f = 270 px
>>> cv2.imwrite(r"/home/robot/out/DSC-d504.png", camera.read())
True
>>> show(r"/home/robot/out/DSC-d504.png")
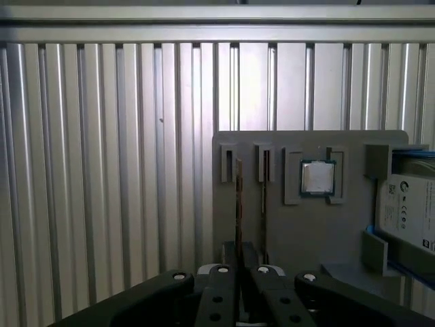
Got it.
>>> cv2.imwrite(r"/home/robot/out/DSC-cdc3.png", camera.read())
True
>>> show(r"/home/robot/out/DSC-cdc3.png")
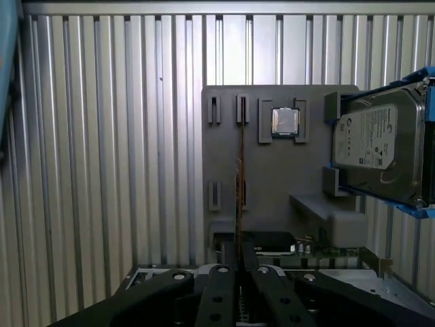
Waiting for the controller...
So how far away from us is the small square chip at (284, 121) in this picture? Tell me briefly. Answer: Somewhere near 0.337 meters.
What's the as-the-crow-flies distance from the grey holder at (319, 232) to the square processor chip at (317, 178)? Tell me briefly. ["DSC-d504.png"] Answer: Close to 0.061 meters.
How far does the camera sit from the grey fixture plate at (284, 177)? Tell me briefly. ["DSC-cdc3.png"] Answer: Roughly 0.355 meters.
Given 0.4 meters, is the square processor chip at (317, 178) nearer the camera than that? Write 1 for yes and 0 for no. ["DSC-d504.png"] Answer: 1
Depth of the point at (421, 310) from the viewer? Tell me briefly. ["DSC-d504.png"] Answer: Roughly 0.305 meters from the viewpoint.
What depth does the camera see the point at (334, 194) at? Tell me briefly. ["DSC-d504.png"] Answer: Looks like 0.273 meters.
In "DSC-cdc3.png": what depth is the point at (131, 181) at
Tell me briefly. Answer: 0.361 meters.
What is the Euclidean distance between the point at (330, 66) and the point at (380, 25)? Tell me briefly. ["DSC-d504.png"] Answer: Just about 0.067 meters.
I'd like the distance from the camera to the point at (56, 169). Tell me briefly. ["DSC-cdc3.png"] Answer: Somewhere near 0.359 meters.
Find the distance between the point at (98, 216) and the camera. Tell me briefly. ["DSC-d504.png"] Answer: 0.290 meters.
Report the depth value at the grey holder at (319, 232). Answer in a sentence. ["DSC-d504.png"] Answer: It's about 0.286 meters away.
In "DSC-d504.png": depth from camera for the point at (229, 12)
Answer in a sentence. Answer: It's about 0.272 meters away.
